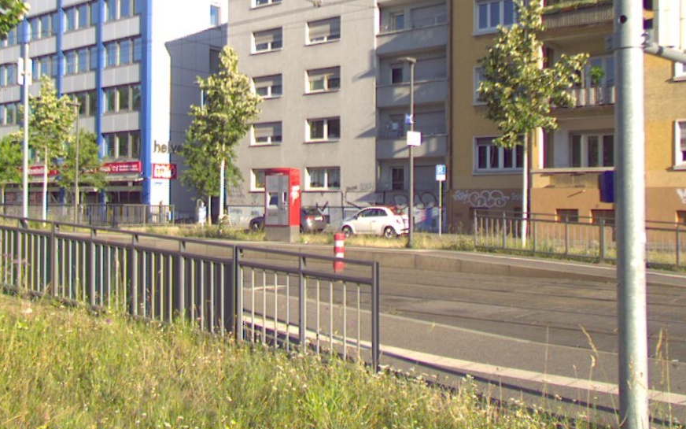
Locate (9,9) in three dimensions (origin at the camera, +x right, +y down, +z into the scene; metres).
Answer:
(-3.60, -2.15, 8.03)

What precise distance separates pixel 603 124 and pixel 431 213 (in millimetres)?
9142

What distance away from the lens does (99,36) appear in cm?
5585

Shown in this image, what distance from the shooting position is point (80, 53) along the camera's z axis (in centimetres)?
5790

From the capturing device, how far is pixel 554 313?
1025 cm

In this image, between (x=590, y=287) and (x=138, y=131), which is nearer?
(x=590, y=287)

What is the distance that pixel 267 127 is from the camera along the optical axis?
1862 inches

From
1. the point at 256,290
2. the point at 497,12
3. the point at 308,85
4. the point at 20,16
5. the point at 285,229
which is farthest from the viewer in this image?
the point at 308,85

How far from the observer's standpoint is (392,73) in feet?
149

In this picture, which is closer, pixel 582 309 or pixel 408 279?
pixel 582 309

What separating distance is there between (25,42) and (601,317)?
775 cm

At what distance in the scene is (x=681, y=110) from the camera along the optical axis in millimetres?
32067

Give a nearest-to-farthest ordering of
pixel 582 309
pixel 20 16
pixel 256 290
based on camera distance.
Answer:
pixel 256 290, pixel 20 16, pixel 582 309

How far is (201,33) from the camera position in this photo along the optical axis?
188ft

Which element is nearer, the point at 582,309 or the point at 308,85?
the point at 582,309

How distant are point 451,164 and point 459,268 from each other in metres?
24.7

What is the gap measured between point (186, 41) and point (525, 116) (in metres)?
41.1

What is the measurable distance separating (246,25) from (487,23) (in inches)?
613

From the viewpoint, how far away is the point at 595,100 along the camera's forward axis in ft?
111

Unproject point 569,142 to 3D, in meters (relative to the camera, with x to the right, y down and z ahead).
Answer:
(10.08, -3.20, 37.06)

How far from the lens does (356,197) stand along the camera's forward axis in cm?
4329

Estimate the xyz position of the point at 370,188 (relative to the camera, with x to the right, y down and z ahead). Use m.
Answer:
(1.42, -1.38, 42.82)

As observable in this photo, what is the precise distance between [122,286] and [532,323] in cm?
482
